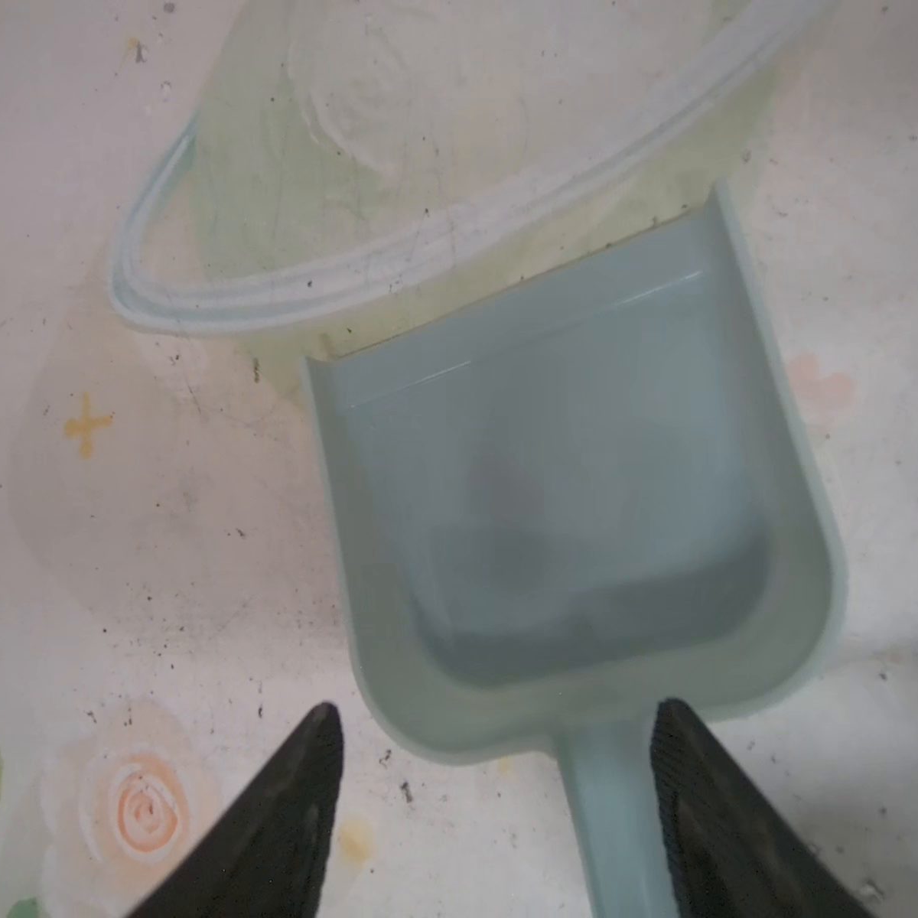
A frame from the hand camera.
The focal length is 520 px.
For alignment with the dustpan near 565,509, how should the TCP move across and up or down in its own frame? Give it in mm.
=> right 20 mm and up 6 mm
After going 100 mm forward, am I still short of the dustpan near 565,509? Reply YES or NO.
=> NO
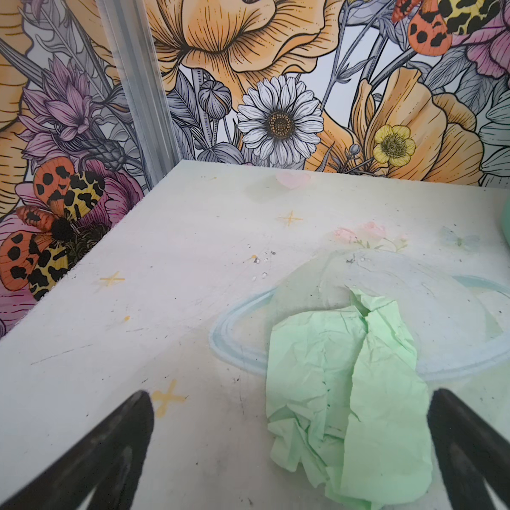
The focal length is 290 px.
After going 29 mm forward, am I still short of the green scrap near 346,398? Reply YES or NO.
=> YES
